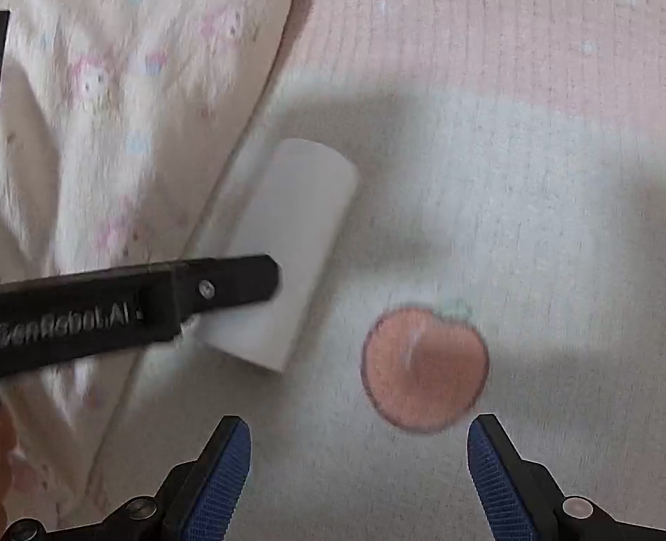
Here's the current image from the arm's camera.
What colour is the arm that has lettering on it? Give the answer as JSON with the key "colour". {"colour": "black"}
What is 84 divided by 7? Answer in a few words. It is 12.
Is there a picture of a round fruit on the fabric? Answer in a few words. Yes, there is.
Tell me the distance from the viewpoint to the spot at pixel column 583, row 236. (in m) 0.173 m
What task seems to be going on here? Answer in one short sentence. Grippers seem to be handling a white cylinder on a fabric surface.
How far away does the spot at pixel column 473, row 347 sit from the point where this was shot, in m? 0.172 m
